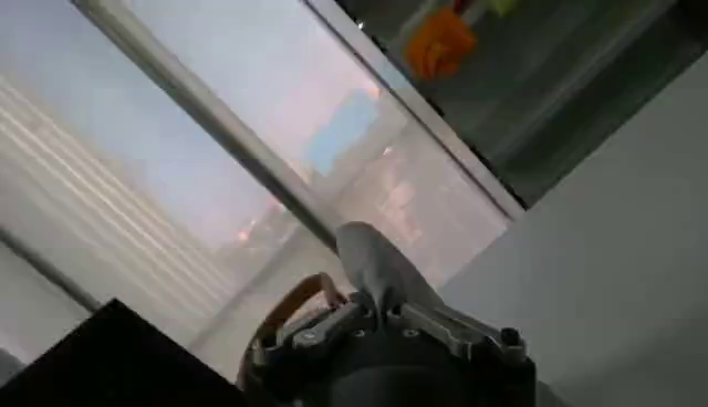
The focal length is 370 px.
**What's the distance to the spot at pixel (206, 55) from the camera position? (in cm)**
164.8 cm

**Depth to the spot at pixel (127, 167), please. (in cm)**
180.2 cm

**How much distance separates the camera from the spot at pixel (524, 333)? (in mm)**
430 mm

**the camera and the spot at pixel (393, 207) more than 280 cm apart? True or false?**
false

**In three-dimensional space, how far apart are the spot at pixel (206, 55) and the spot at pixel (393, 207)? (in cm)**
111.4 cm

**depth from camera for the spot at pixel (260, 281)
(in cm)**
195.3 cm

